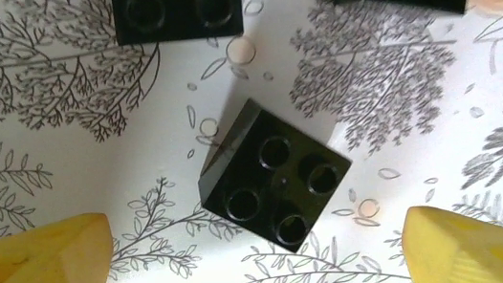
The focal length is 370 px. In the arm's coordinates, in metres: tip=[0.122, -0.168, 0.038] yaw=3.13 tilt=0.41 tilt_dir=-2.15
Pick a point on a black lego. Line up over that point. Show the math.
Black lego: pixel (271, 178)
Spot straight below the gripper: (252, 219)
Error right in the picture ≈ 0.005 m
Error up in the picture ≈ 0.010 m
Picture right, in the arm's axes = (cos(yaw), sin(yaw)) = (cos(3.13), sin(3.13)) = (-1.000, 0.012)
Picture up, in the arm's axes = (-sin(yaw), cos(yaw)) = (-0.012, -1.000)
Move = error right × picture right + error up × picture up = 0.005 × (-1.000, 0.012) + 0.010 × (-0.012, -1.000) = (-0.005, -0.010) m
Target = tip + move = (0.122, -0.168) + (-0.005, -0.010) = (0.117, -0.178) m
Length of the move = √((-0.005)² + (-0.010)²) = 0.011 m
Lined up already (within 0.02 m)? 0.011 < 0.02, so yes
